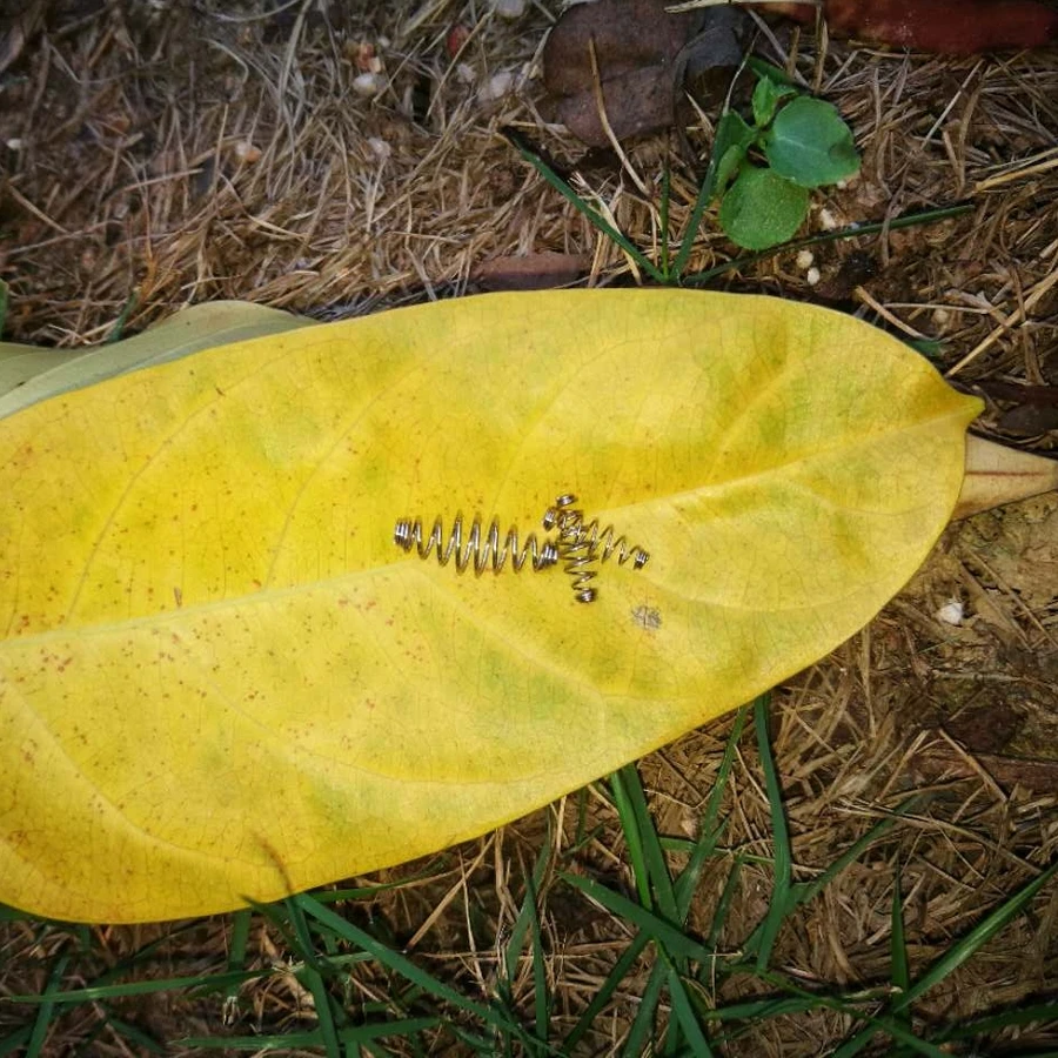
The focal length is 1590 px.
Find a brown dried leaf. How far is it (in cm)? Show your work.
Position in the image: (530, 272)
Endpoints: (474, 278), (587, 266)
Size in the image = √((587 − 474)² + (278 − 266)²) = 114 px
Physical size ≈ 1.9 cm
Distance = focal length × physical size / size in the image = 1590 × 1.9 / 114 = 26.5 cm
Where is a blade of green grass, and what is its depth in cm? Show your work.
Position in the image: (829, 238)
Endpoints: (681, 280), (972, 205)
Size in the image = √((972 − 681)² + (280 − 205)²) = 301 px
Physical size ≈ 4.9 cm
Distance = focal length × physical size / size in the image = 1590 × 4.9 / 301 = 25.9 cm
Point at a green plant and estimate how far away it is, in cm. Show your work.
Position in the image: (783, 154)
Endpoints: (736, 241), (807, 95)
Size in the image = √((807 − 736)² + (241 − 95)²) = 162 px
Physical size ≈ 2.6 cm
Distance = focal length × physical size / size in the image = 1590 × 2.6 / 162 = 25.5 cm
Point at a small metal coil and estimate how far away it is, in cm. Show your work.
Position in the image: (475, 546)
Endpoints: (393, 535), (557, 556)
Size in the image = √((557 − 393)² + (556 − 535)²) = 165 px
Physical size ≈ 2.3 cm
Distance = focal length × physical size / size in the image = 1590 × 2.3 / 165 = 22.2 cm
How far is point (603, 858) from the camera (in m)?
0.266
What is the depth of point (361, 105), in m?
0.283
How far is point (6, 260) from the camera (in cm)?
29.1
